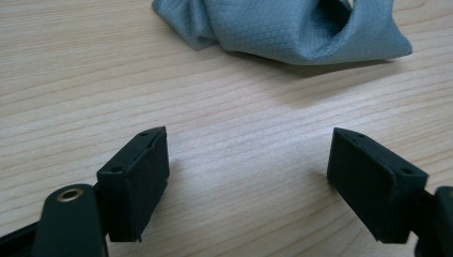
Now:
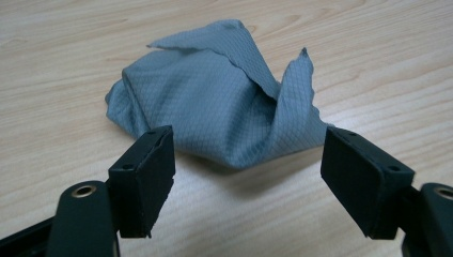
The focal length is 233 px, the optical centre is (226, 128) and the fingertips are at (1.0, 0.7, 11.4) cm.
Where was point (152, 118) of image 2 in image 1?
[214, 7]
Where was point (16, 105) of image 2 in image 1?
[58, 5]
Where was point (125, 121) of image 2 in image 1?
[180, 17]
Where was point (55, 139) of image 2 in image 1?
[100, 38]
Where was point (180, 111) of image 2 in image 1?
[246, 1]
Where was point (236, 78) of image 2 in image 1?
out of view
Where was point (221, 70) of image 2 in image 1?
out of view
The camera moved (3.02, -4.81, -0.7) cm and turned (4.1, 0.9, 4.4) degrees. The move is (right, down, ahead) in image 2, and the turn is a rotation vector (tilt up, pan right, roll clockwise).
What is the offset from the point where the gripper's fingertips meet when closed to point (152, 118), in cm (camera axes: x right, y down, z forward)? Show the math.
In image 1: (214, 7)
Lens distortion: small
Without the rotation = (214, 7) rotated by (-4.1, -0.9, -4.4) degrees = (202, 29)
Shift in y = 29 - 118 = -89 px
Pixels from centre = 29 - 128 = -99 px
Depth = (focal length * move down - pixels from centre * move ahead) / shift = (233 * (-4.81) - (-99) * (-0.7)) / (-89) = (-1120.73 - 69.3) / (-89) = -1190.03 / (-89) = 13.4 cm
Right of the camera = (x - centre x) * depth / focal length = (152 - 226) * 13.4 / 233 = -4.3 cm
Down from the camera = (y - centre y) * depth / focal length = (118 - 128) * 13.4 / 233 = -0.6 cm
From the fingertips = (right, down, depth) - fingertips = (-4.3, -0.6, 13.4) - (1.0, 0.7, 11.4) = (-5.3, -1.3, 2.0) cm
Would closing now pinch that exact spot? no
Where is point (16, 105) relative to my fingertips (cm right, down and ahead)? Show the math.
In image 1: (58, 5)
Lens distortion: small
Without the rotation = (58, 5) rotated by (-4.1, -0.9, -4.4) degrees = (50, 37)
Shift in y = 37 - 105 = -68 px
Pixels from centre = 37 - 128 = -91 px
Depth = (focal length * move down - pixels from centre * move ahead) / shift = (233 * (-4.81) - (-91) * (-0.7)) / (-68) = (-1120.73 - 63.7) / (-68) = -1184.43 / (-68) = 17.4 cm
Right of the camera ~ -15.9 cm
Down from the camera ~ -1.8 cm
From the fingertips = (right, down, depth) - fingertips = (-15.9, -1.8, 17.4) - (1.0, 0.7, 11.4) = (-16.9, -2.5, 6.0) cm
Would closing now pinch that exact spot? no
